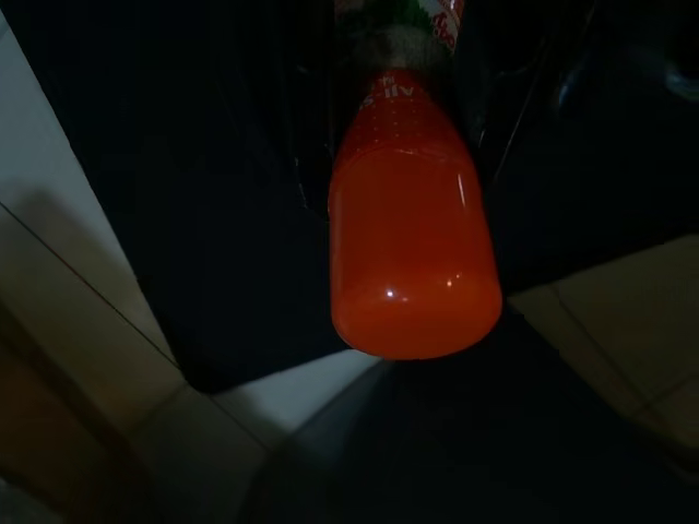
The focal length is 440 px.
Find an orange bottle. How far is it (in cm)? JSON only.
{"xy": [416, 288], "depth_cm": 6.1}
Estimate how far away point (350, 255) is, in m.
0.065
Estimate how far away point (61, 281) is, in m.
0.722
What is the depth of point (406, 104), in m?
0.072
